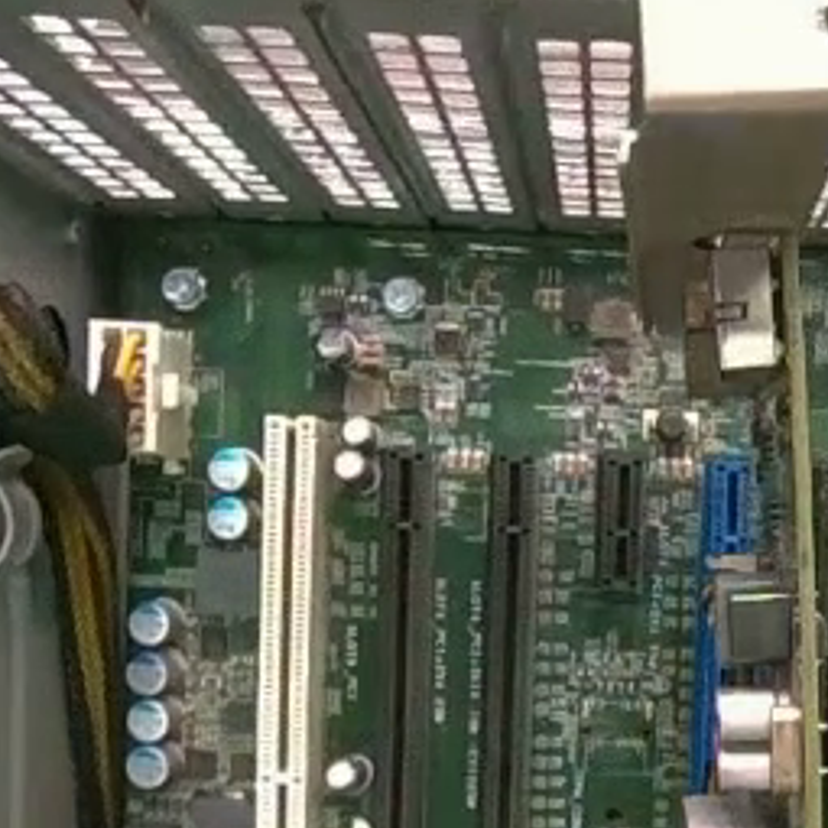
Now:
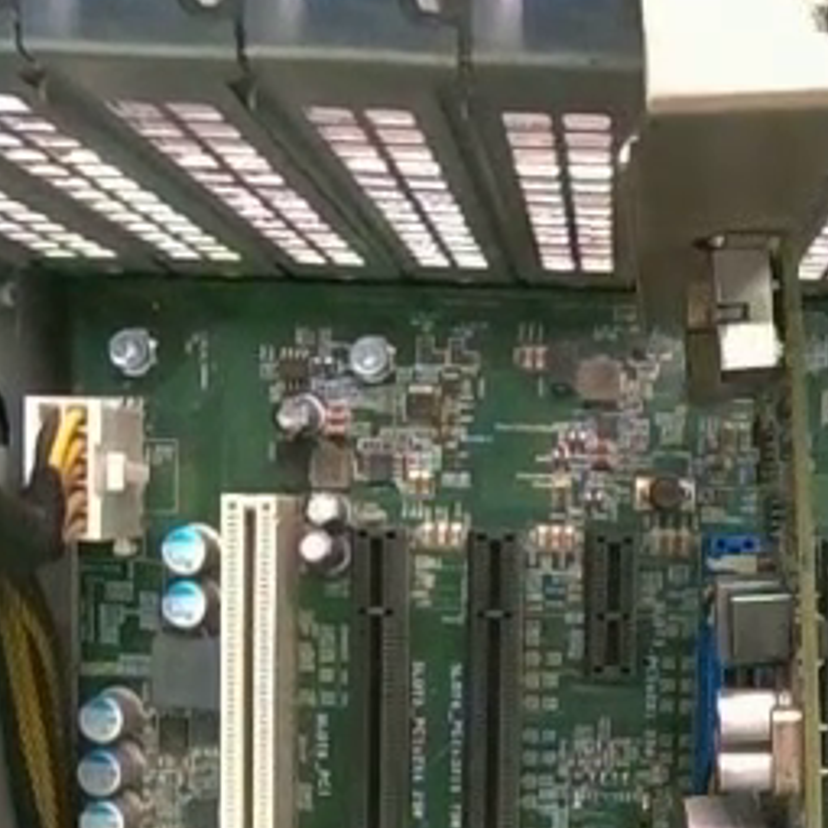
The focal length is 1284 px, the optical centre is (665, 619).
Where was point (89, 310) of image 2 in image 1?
[143, 250]
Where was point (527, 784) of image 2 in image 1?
[540, 692]
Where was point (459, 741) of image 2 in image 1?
[478, 652]
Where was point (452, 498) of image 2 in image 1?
[475, 427]
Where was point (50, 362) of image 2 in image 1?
[105, 298]
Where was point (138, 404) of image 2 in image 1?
[187, 336]
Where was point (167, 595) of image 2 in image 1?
[212, 511]
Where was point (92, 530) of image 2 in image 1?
[148, 444]
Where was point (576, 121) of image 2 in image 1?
[602, 50]
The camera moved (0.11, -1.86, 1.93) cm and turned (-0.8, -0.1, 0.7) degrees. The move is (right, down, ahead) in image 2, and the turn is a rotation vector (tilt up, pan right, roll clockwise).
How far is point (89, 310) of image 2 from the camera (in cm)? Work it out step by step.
In image 1: (143, 250)
Lens distortion: small
Corrected for the turn = (143, 250) rotated by (0.8, 0.1, -0.7) degrees = (139, 237)
Parallax in y = 237 − 310 = -73 px
Pixels from centre = 237 − 619 = -382 px
Depth = (focal length × move down − pixels from centre × move ahead) / parallax = (1284 × (-1.86) − (-382) × 1.93) / (-73) = (-2388.24 − (-737.26)) / (-73) = -1650.98 / (-73) = 22.6 cm
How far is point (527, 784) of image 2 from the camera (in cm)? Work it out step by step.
In image 1: (540, 692)
Lens distortion: small
Corrected for the turn = (540, 692) rotated by (0.8, 0.1, -0.7) degrees = (543, 676)
Parallax in y = 676 − 784 = -108 px
Pixels from centre = 676 − 619 = 57 px
Depth = (focal length × move down − pixels from centre × move ahead) / parallax = (1284 × (-1.86) − 57 × 1.93) / (-108) = (-2388.24 − 110.01) / (-108) = -2498.25 / (-108) = 23.1 cm
